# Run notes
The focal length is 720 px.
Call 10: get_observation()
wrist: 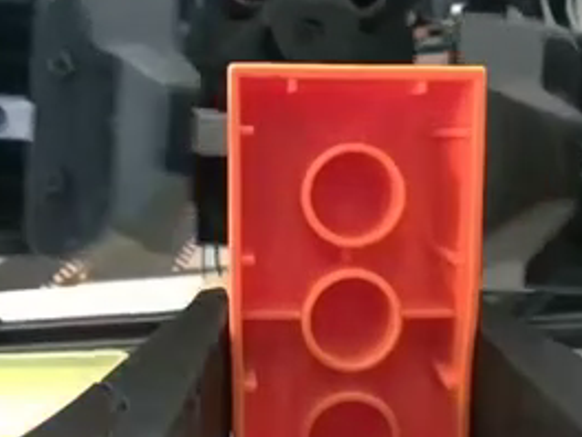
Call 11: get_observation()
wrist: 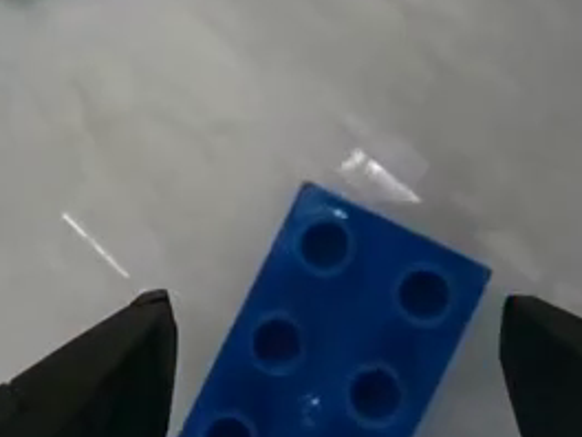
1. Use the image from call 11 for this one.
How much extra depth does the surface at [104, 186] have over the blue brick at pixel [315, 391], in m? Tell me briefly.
Just about 0.027m.
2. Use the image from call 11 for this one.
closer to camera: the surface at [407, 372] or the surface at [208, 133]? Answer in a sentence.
The surface at [407, 372] is in front.
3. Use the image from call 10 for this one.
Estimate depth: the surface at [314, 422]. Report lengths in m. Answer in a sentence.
That's 0.095m.
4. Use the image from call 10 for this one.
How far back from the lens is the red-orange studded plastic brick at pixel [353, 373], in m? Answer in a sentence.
The depth is 0.096m.
